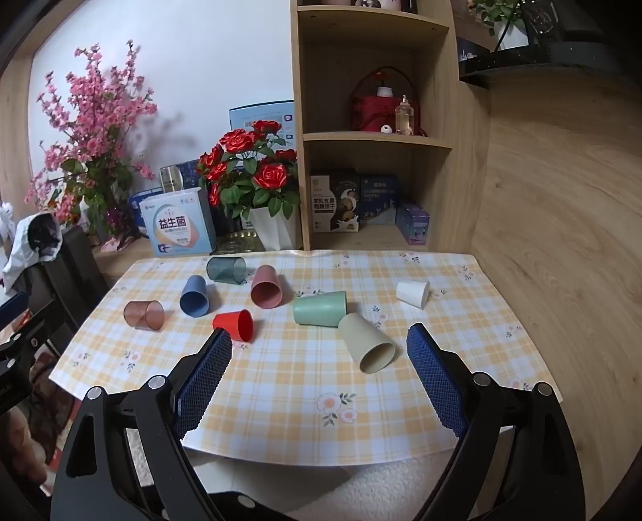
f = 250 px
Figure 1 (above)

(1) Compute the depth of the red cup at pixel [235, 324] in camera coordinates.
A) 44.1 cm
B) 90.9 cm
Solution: A) 44.1 cm
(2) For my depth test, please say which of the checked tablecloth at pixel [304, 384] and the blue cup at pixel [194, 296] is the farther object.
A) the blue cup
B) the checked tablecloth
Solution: A) the blue cup
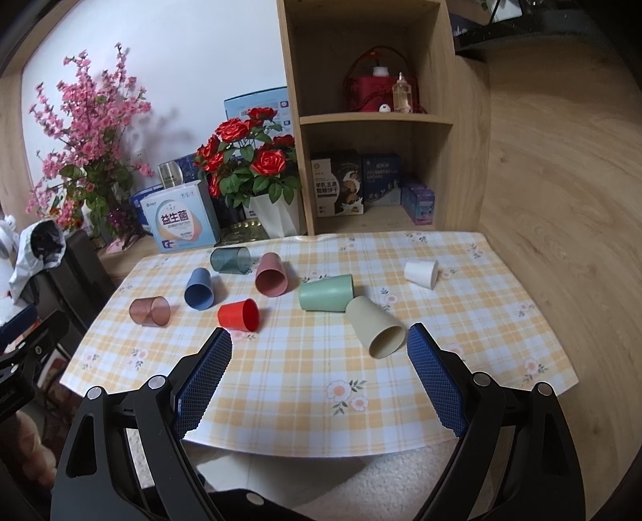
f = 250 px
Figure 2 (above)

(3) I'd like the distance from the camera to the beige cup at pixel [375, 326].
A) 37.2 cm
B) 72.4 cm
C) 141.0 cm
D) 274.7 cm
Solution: A) 37.2 cm
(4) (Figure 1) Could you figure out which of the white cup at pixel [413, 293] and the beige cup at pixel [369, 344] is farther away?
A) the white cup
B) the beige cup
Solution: A) the white cup
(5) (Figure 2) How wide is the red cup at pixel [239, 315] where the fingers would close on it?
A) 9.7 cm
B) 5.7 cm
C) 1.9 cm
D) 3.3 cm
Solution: B) 5.7 cm
